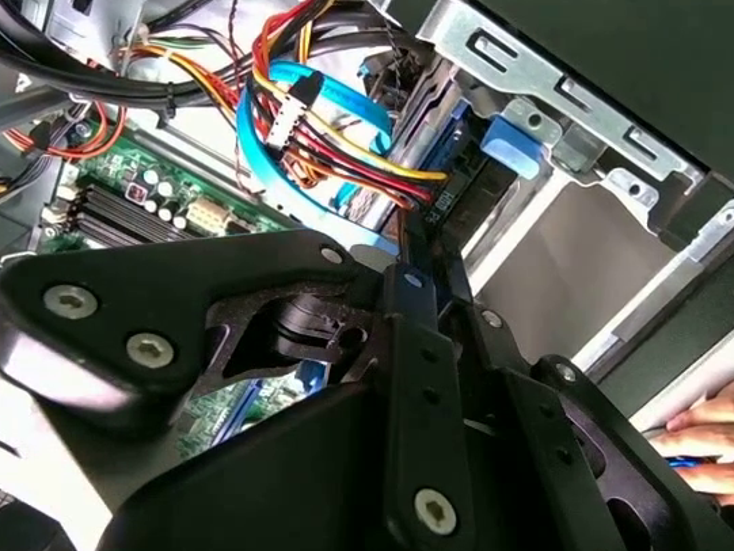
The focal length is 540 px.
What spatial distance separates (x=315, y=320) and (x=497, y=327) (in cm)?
4.3

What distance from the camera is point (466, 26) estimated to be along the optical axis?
124 mm

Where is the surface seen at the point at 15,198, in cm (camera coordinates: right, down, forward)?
(-21.9, -4.8, 33.9)

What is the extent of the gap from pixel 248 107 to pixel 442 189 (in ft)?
0.195

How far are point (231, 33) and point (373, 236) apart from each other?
178 millimetres

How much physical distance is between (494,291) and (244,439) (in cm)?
26.3

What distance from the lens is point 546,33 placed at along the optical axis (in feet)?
0.391

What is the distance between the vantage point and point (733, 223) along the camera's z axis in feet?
0.468

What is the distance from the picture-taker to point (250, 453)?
68mm

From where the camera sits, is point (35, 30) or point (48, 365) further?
point (35, 30)

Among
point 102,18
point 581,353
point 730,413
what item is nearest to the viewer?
point 581,353

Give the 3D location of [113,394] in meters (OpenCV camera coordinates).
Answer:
(-0.030, 0.014, 0.065)

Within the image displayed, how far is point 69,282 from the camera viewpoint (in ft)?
0.240

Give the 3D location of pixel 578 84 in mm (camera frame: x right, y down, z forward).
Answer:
(51, -46, 128)

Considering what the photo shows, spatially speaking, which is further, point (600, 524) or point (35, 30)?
point (35, 30)

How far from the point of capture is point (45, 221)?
0.314 meters

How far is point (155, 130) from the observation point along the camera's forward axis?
312 millimetres

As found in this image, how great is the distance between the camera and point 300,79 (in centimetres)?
14.0

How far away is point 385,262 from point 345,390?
2.02 inches

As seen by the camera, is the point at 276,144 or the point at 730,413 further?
the point at 730,413

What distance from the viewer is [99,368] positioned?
0.064 m

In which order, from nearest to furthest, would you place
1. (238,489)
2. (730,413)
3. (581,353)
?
1. (238,489)
2. (581,353)
3. (730,413)

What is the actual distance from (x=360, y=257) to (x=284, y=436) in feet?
0.210
